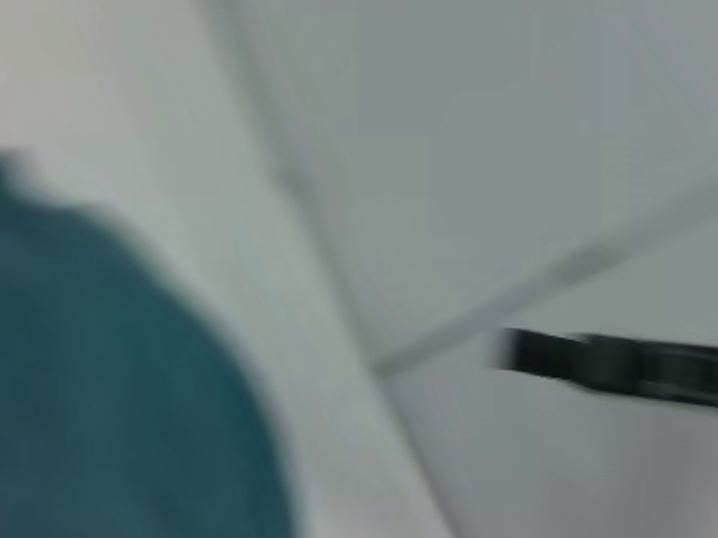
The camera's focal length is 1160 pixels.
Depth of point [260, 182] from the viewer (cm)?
about 94.6 centimetres
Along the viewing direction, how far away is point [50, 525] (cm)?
about 39.8 centimetres
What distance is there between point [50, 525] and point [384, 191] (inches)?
about 21.8 inches
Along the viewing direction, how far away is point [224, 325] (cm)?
about 67.8 centimetres
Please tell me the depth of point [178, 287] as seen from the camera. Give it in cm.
about 64.1 centimetres
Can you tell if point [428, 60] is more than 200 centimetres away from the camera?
no
